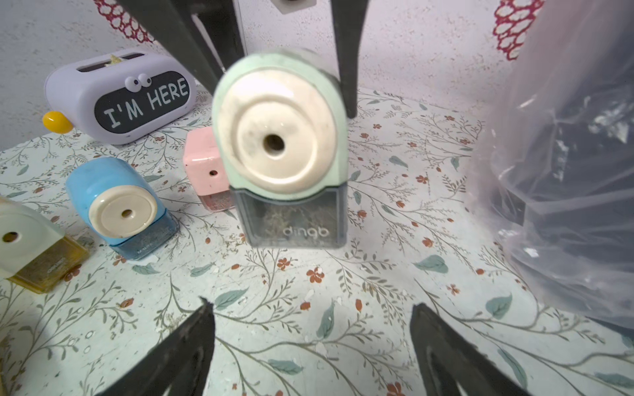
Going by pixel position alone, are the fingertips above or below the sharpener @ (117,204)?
below
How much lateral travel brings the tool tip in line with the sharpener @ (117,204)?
6.9in left
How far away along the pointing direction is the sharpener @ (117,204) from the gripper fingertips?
4.2in
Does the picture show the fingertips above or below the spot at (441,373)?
above
